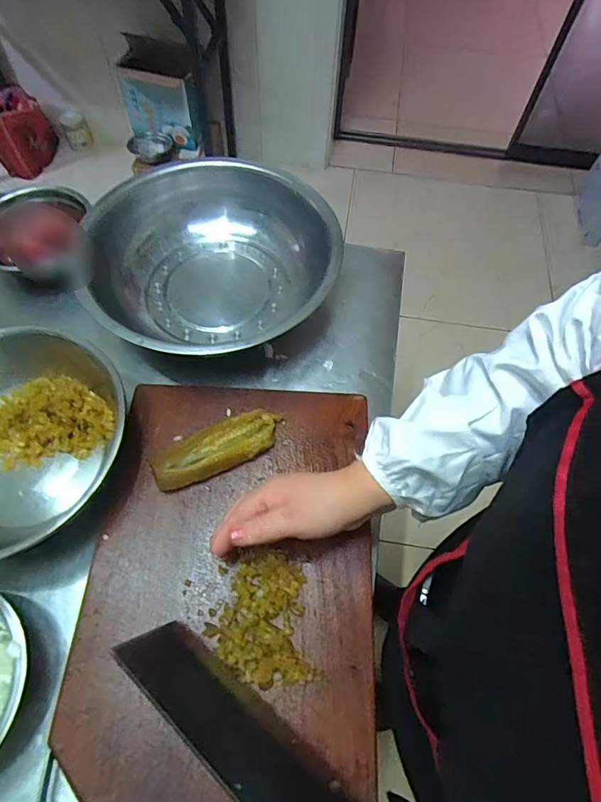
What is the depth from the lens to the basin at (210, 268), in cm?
61.0
